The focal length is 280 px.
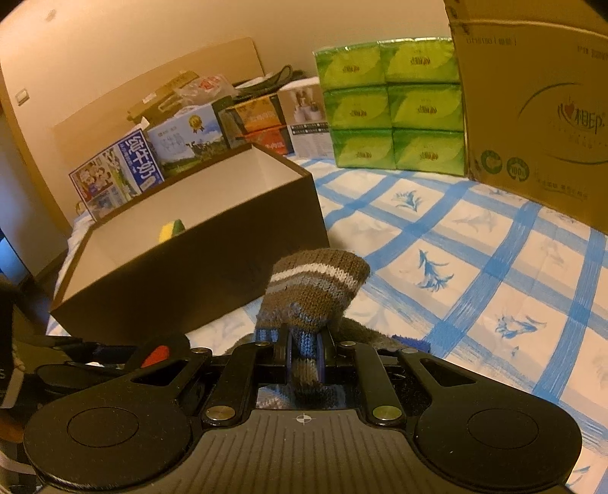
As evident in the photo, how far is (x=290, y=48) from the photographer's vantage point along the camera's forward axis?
124.8cm

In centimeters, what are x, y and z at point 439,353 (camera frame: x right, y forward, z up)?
(11.9, 22.0, -8.0)

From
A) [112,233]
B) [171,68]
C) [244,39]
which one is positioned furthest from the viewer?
[244,39]

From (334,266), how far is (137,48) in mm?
1846

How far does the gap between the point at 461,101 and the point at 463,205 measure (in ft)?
0.578

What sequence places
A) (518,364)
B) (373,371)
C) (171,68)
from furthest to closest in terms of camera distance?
(171,68) > (518,364) > (373,371)

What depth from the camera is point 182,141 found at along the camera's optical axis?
2.516 feet

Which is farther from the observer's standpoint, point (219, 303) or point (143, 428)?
point (219, 303)

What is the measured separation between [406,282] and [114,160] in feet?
2.896

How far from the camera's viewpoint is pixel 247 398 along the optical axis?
62 mm

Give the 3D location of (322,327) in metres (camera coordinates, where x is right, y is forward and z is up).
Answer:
(0.008, 0.120, -0.028)

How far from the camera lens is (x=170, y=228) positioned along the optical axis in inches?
15.47

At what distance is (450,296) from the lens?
26.2 centimetres

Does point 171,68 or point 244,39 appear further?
point 244,39

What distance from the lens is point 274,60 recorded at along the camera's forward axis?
1422 mm

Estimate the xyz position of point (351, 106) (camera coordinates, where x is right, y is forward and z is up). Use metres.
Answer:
(0.089, 0.468, 0.292)

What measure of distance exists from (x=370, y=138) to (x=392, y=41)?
196mm

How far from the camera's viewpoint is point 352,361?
0.288ft

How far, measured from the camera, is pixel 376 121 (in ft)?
1.512

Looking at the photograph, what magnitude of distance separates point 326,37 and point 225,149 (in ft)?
2.796

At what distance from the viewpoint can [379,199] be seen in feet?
1.411

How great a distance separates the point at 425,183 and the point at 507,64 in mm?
244

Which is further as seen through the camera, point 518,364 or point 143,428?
point 518,364
